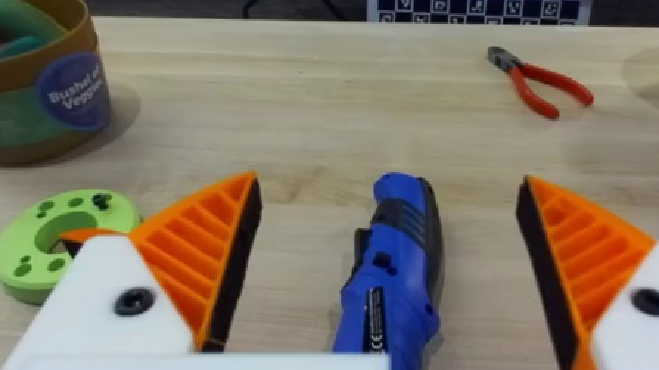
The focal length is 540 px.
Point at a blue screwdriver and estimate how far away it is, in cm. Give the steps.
Location: (391, 282)
Endpoints: (340, 291), (437, 305)
Apparent size = sqrt((437 - 340)^2 + (305 - 291)^2) = 98 px
Actual size: about 5.4 cm
Distance = focal length * actual size / apparent size = 540 * 5.4 / 98 = 29.8 cm
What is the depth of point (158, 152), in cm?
45.6
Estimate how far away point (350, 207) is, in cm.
40.4
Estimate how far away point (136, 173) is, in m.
0.434
